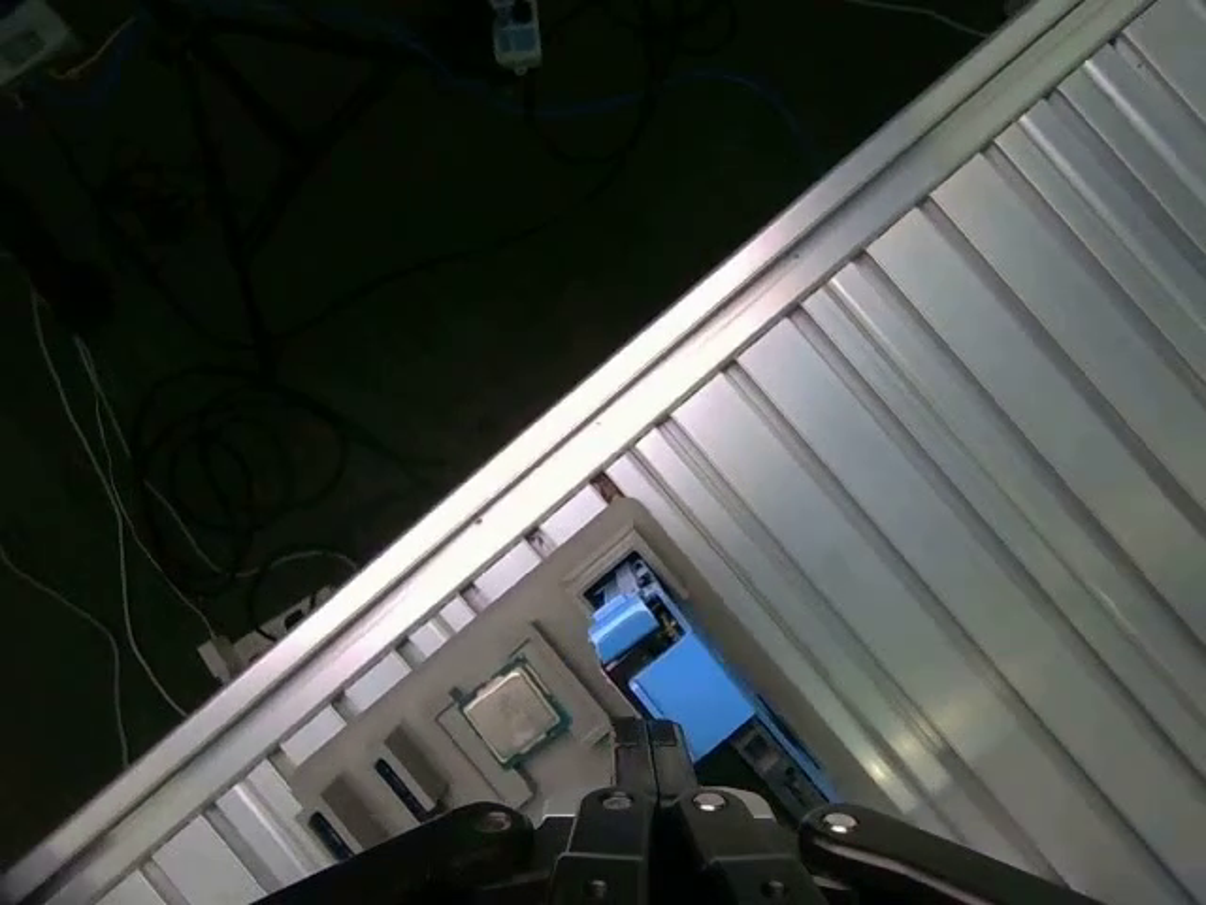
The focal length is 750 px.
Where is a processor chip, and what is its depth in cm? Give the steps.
Location: (509, 711)
Endpoints: (488, 681), (537, 746)
Span in pixels = √((537 - 488)² + (746 - 681)²) = 81 px
True span ≈ 3.6 cm
Depth = focal length · true span / span in pixels = 750 · 3.6 / 81 = 33.3 cm
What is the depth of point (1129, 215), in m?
0.343
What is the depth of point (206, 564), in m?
1.183
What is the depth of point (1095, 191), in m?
0.344
